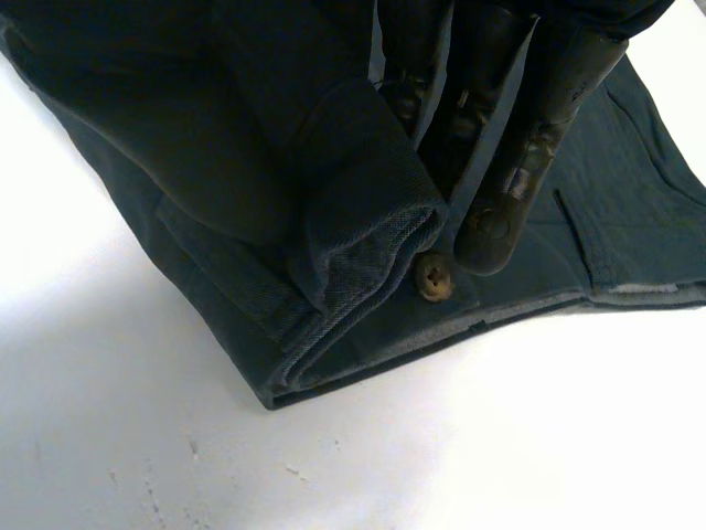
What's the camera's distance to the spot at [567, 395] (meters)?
0.195 meters
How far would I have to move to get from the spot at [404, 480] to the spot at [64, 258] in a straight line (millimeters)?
131 millimeters
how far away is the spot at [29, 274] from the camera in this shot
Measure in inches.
5.0 inches
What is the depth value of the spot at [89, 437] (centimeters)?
11.7 centimeters
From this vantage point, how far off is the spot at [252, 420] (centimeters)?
13.5 centimeters
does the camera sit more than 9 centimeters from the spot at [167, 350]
yes
